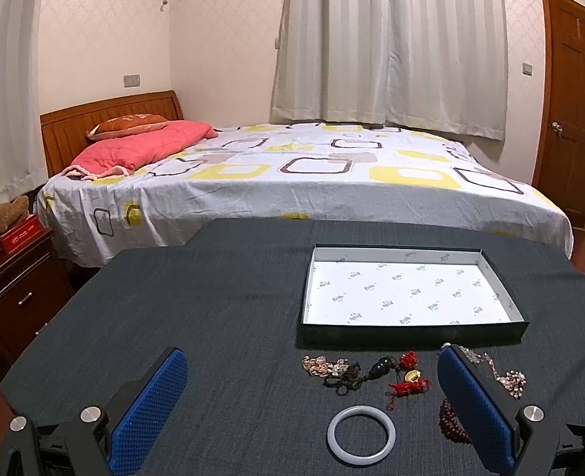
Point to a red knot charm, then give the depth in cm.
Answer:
(408, 380), 30.2 cm

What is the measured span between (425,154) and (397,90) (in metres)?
0.933

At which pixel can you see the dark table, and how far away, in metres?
[215, 316], 0.429 metres

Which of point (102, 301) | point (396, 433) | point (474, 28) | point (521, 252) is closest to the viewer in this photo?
point (396, 433)

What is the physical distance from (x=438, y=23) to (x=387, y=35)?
37.3 cm

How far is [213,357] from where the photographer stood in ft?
1.180

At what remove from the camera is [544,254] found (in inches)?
21.78

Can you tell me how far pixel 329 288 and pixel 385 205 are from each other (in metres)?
0.361

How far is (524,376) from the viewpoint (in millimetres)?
269

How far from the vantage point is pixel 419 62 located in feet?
5.361

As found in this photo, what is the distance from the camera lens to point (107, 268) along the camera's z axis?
57.1cm

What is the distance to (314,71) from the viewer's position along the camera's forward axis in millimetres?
1856

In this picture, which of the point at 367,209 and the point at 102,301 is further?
the point at 367,209

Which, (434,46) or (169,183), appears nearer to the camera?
(169,183)

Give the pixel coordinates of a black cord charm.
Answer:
[356,381]

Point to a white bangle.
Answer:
(360, 440)

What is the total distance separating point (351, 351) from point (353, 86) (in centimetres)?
189.4

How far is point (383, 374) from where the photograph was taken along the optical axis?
0.317 m

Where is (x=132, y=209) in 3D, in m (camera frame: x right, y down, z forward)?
(-0.534, -0.103, 0.914)

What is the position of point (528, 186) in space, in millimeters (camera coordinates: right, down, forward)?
(826, -204, 823)

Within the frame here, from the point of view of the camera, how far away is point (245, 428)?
0.874 feet
